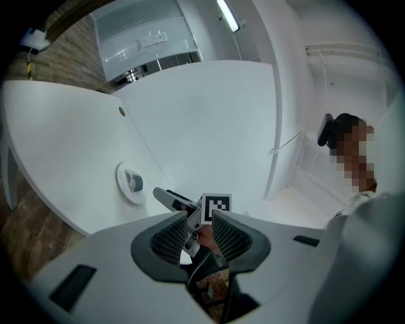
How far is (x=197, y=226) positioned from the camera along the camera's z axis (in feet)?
0.616

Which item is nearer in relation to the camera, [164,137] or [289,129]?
[164,137]

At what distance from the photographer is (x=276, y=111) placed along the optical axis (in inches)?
38.11

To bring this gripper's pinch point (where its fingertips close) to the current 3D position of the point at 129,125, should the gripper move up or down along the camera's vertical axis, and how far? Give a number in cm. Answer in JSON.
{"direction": "up", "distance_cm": 26.8}

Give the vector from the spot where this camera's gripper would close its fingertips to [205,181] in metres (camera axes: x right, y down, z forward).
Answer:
(0.013, 0.145, 0.901)

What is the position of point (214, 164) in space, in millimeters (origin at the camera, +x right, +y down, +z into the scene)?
(109, 14, 951)

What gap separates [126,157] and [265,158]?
5.101 feet

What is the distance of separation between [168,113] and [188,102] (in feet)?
0.533

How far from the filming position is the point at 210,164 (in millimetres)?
942

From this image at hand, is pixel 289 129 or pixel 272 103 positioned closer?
pixel 272 103

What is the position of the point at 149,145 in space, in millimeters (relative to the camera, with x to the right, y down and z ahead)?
(-393, -129, 641)

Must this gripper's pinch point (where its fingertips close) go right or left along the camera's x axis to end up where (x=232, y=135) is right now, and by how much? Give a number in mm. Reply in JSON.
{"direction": "right", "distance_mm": 274}

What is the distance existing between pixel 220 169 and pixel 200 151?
0.322m

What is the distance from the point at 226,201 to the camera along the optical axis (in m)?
0.203

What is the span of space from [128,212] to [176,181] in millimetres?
662

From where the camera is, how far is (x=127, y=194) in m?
0.247

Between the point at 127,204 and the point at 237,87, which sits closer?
the point at 127,204

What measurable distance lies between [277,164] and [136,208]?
1853 mm

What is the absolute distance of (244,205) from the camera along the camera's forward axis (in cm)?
166.9

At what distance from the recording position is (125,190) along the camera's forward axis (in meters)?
0.245

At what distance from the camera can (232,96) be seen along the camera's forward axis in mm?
708

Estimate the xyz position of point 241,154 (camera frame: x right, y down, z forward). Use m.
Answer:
(0.432, -0.092, 1.040)

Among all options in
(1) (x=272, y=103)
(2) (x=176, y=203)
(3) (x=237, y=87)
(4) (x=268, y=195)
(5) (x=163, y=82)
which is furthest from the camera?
(4) (x=268, y=195)

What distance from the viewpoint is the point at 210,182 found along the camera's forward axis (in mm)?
1047

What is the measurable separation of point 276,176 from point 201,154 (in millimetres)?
1602

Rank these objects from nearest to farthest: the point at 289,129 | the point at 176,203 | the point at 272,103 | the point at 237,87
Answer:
the point at 176,203
the point at 237,87
the point at 272,103
the point at 289,129

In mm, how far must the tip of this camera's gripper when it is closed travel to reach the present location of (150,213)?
345
